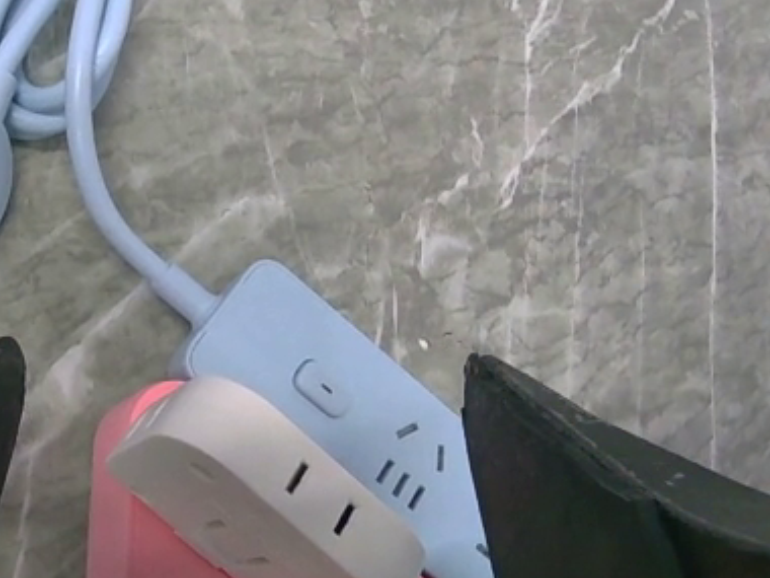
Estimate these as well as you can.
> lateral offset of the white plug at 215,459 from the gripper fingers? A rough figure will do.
left 4 millimeters
